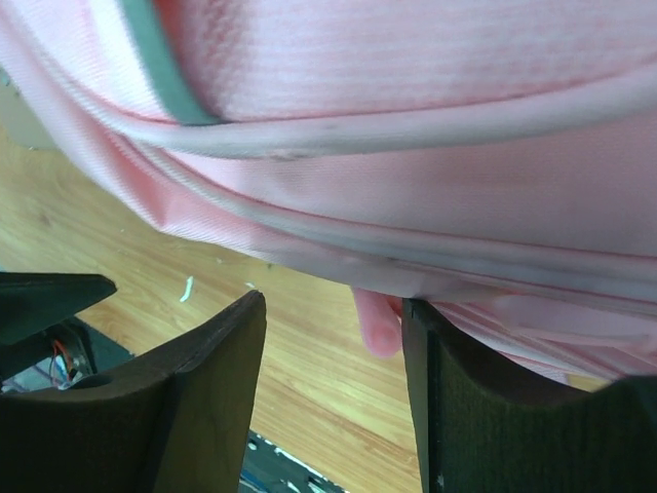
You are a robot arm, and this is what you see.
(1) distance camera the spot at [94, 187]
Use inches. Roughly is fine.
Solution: Looks like 13 in.
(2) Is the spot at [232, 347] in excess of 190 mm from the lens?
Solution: no
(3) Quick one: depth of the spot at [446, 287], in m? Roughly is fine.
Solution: About 0.12 m from the camera.
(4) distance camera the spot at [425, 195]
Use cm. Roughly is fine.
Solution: Approximately 9 cm.
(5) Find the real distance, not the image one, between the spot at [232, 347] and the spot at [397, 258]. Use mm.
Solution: Estimated: 45 mm.
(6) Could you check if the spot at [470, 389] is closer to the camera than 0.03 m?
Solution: no
